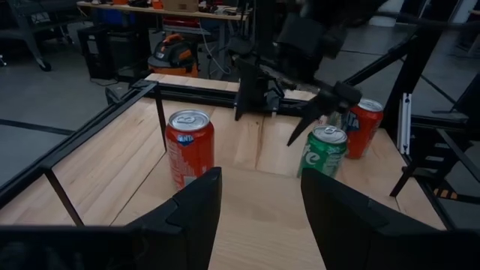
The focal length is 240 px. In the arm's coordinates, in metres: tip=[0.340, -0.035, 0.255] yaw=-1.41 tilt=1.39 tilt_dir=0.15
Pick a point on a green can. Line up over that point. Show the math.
Green can: at (323, 152)
Spot straight below the gripper: below the picture
Offset right in the picture ≈ 0.129 m
Offset up in the picture ≈ 0.231 m
Picture right, in the arm's axes = (cos(yaw), sin(yaw)) = (cos(-1.41), sin(-1.41)) = (0.160, -0.987)
Picture up, in the arm's axes = (-sin(yaw), cos(yaw)) = (0.987, 0.160)
Move = offset right * picture right + offset up * picture up = 0.129 * (0.160, -0.987) + 0.231 * (0.987, 0.160) = (0.249, -0.090) m
Goal = tip + move = (0.340, -0.035) + (0.249, -0.090) = (0.589, -0.125) m
Length of the move = sqrt(0.249^2 + (-0.090)^2) = 0.265 m
Already lined up (within 0.02 m)? 0.265 >= 0.02, so no
